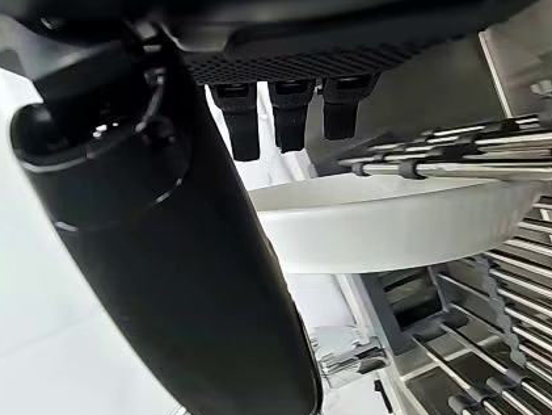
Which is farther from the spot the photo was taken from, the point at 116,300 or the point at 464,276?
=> The point at 464,276
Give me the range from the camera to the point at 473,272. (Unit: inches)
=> Roughly 14.2 inches
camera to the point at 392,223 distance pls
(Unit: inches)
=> Roughly 5.9 inches
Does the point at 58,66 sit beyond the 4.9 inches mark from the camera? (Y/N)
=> N
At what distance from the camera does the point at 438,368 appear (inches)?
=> Roughly 16.2 inches
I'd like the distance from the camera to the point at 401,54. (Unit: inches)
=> Roughly 3.1 inches
